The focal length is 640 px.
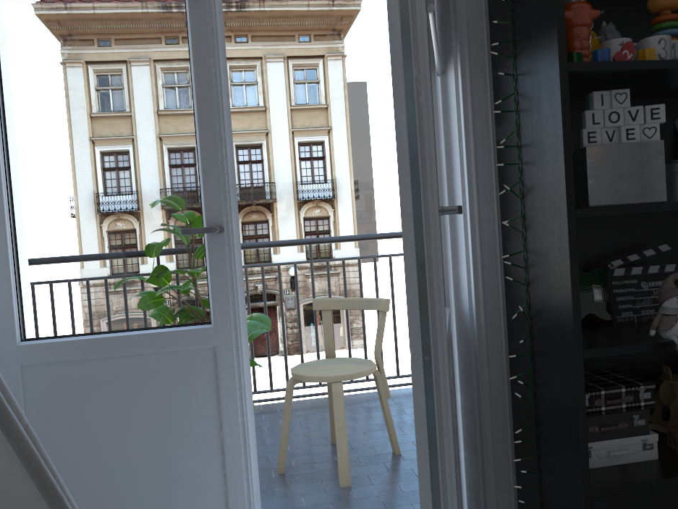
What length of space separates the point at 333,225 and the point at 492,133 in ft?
74.4

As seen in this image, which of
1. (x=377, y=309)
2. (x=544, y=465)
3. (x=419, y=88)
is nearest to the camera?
(x=419, y=88)

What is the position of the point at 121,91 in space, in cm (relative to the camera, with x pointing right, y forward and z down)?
(-58, 171, -43)

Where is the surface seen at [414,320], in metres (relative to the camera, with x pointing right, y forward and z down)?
(0.15, 1.30, 0.13)

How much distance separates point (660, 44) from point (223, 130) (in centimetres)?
108

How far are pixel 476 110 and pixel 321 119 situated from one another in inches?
906

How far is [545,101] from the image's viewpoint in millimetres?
1404

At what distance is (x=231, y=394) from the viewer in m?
1.76

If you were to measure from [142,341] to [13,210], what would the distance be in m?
0.47

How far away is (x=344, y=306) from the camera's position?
306 cm

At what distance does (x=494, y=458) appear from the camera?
172cm

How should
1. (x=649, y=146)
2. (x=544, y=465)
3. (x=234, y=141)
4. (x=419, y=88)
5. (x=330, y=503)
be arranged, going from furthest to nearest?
1. (x=234, y=141)
2. (x=330, y=503)
3. (x=544, y=465)
4. (x=649, y=146)
5. (x=419, y=88)

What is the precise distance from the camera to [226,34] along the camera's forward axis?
23485 millimetres

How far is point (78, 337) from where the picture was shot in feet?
5.58

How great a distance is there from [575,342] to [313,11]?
23904mm

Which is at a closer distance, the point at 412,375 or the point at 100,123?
the point at 412,375

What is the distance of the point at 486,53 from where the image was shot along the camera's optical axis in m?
1.69

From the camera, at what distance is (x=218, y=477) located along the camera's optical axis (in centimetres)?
177

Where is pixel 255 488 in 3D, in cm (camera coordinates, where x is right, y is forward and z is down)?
(-24, 182, 67)

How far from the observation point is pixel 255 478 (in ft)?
5.98

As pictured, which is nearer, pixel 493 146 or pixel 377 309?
pixel 493 146

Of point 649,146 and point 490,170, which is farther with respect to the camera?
point 490,170

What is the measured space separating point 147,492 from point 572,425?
3.66 ft
